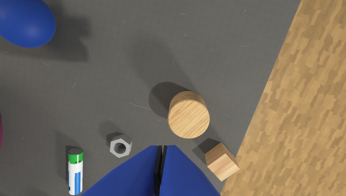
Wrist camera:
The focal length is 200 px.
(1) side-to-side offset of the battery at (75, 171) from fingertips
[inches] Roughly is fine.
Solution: left: 5
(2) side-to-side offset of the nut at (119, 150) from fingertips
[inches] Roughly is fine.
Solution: left: 3
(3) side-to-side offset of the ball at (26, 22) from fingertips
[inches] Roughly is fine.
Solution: left: 5
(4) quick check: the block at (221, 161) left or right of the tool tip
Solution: right
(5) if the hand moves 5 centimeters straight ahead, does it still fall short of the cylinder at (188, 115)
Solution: yes
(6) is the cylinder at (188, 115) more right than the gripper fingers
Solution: yes
